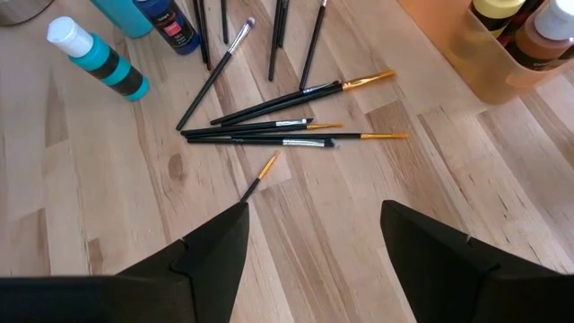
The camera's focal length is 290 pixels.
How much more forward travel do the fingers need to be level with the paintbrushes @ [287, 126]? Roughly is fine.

About 19 cm.

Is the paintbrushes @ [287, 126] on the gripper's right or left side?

Left.

